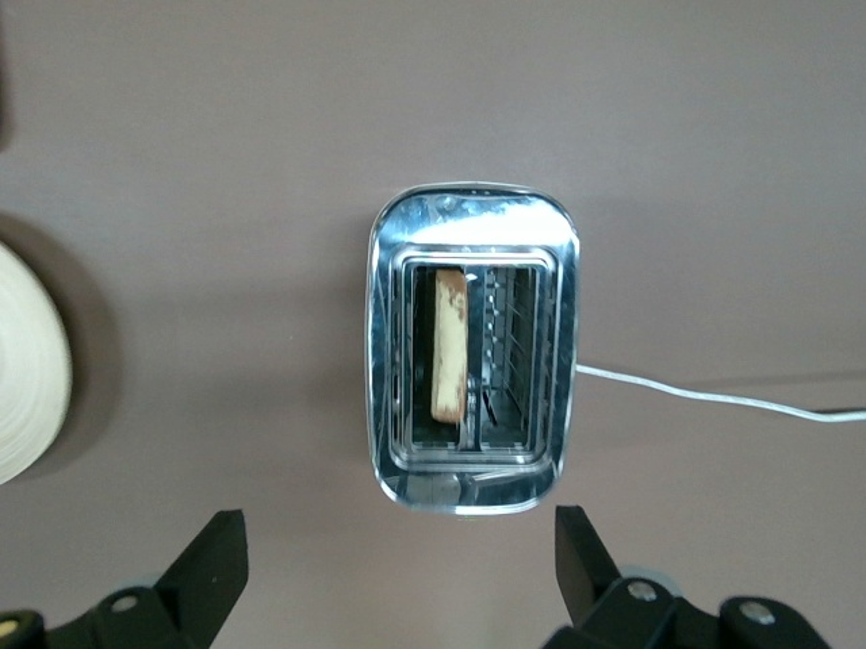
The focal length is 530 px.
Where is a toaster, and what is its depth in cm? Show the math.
Location: (471, 365)
Opposite edges: (472, 183), (472, 514)
Apparent size = 514 - 183 = 331 px
True size ≈ 24.9 cm
Depth = focal length · true size / apparent size = 530 · 24.9 / 331 = 39.9 cm
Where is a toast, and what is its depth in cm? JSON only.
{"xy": [452, 346], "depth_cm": 36.3}
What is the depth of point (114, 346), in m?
0.564
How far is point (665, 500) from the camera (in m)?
0.604
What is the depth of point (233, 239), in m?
0.545
